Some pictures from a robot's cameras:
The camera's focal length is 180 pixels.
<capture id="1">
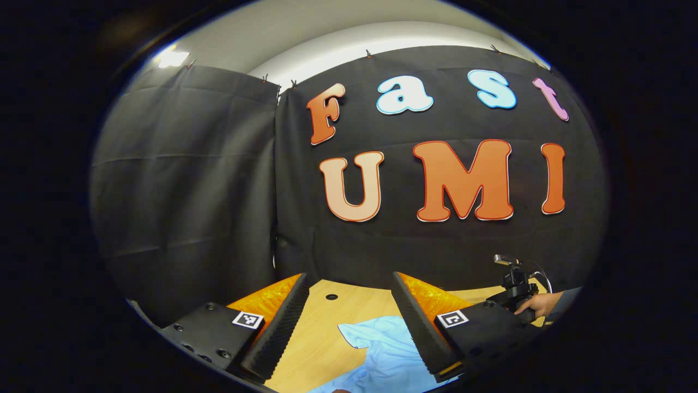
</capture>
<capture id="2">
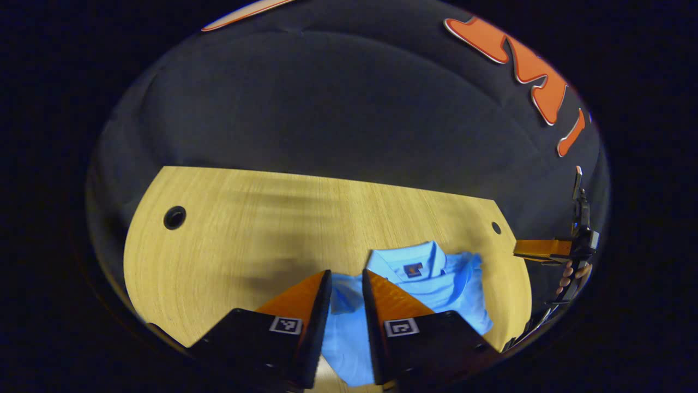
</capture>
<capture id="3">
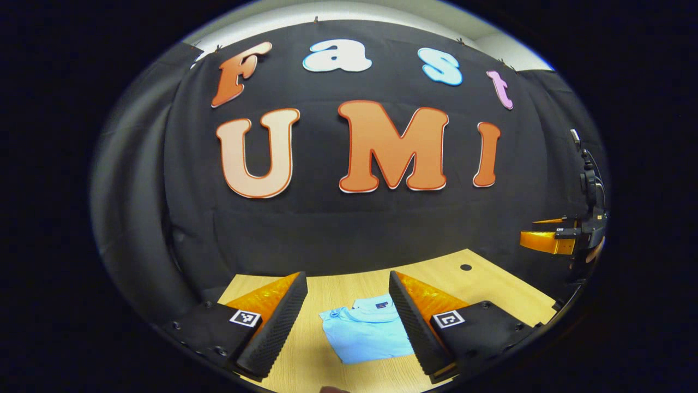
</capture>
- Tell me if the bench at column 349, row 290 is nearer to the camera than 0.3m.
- Nope
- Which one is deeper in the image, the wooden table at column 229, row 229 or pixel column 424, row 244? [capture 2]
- Pixel column 424, row 244
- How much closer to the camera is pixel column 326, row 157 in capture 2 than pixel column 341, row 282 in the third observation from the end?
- 0.516m
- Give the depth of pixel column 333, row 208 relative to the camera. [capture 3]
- 0.543m
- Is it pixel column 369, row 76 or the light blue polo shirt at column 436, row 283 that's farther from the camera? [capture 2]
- The light blue polo shirt at column 436, row 283
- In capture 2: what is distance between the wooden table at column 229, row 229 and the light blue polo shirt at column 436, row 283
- 0.368m
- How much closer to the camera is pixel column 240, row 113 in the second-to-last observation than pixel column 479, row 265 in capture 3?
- 0.349m
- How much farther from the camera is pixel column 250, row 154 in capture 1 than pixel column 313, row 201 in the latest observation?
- 0.354m
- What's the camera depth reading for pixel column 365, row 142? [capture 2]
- 0.277m
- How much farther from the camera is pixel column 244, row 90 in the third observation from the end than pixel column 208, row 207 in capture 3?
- 0.274m
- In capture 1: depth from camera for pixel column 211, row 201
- 0.663m
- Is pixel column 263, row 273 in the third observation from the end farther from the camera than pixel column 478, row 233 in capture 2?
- Yep
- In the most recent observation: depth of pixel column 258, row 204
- 0.527m
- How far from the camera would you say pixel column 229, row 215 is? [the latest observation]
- 0.536m
